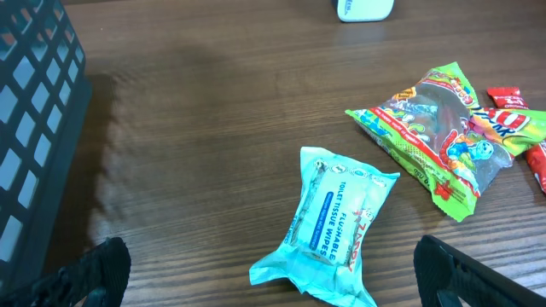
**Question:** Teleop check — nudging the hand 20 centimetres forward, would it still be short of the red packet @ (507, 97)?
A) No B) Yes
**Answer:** B) Yes

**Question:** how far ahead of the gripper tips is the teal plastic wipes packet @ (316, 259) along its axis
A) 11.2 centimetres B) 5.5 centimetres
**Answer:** B) 5.5 centimetres

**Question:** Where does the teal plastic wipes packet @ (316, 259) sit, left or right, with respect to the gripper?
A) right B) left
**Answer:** A) right

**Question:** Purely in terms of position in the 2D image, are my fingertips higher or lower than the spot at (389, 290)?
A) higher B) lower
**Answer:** A) higher

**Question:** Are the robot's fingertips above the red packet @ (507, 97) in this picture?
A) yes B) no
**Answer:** B) no

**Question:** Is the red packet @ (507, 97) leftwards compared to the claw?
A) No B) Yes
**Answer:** A) No

